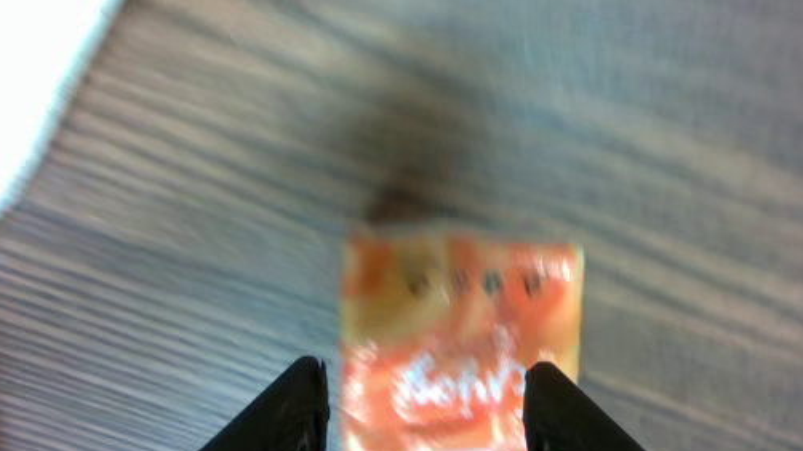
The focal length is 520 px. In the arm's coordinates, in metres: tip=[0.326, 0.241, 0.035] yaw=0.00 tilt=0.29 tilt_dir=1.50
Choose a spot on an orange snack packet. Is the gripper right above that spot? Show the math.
Orange snack packet: at (461, 303)
Spot straight below the gripper: (428, 350)
Gap right in the picture ≈ 0.007 m
Gap up in the picture ≈ 0.010 m
Picture right, in the arm's axes = (cos(yaw), sin(yaw)) = (cos(0.00), sin(0.00)) = (1.000, 0.000)
Picture up, in the arm's axes = (-sin(yaw), cos(yaw)) = (0.000, 1.000)
Move = gap right * picture right + gap up * picture up = 0.007 * (1.000, 0.000) + 0.010 * (0.000, 1.000) = (0.007, 0.010) m
Target = tip + move = (0.326, 0.241) + (0.007, 0.010) = (0.333, 0.251) m
Length of the move = sqrt(0.007^2 + 0.010^2) = 0.012 m
Lined up (within 0.02 m)? 0.012 < 0.02, so yes
